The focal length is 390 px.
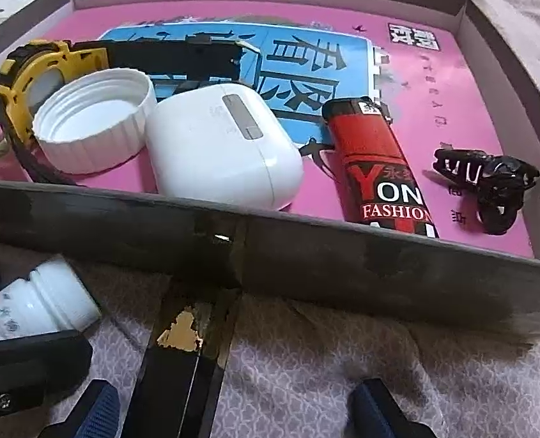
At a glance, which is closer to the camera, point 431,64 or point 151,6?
point 431,64

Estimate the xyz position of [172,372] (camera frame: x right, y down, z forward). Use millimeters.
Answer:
(-24, 38, 91)

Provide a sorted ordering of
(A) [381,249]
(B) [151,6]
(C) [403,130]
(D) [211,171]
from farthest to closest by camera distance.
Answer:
(B) [151,6] > (C) [403,130] > (D) [211,171] > (A) [381,249]

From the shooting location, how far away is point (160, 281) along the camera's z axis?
0.118 metres

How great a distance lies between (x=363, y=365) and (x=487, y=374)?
0.040 metres

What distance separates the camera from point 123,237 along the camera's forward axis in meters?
0.104

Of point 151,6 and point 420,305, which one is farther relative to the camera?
point 151,6

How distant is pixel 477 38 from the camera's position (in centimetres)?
19.9

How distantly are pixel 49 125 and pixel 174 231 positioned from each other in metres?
0.090

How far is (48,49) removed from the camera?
5.31 inches

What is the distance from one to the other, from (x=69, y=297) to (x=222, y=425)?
0.056m

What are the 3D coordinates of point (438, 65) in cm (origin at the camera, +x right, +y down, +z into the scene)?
(9.4, -8.9, 19.7)

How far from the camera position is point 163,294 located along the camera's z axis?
11.5 centimetres

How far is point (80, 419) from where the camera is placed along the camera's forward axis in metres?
0.077

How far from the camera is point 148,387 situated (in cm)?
8.8

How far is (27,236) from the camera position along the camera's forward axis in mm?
115

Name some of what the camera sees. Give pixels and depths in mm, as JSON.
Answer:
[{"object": "tray wall", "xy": [373, 260], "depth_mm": 90}, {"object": "red lighter", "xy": [379, 170], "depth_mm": 122}, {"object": "black hair clip", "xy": [488, 183], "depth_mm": 116}, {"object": "bottle", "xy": [34, 301], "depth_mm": 97}]

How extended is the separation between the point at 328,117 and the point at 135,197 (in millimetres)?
85
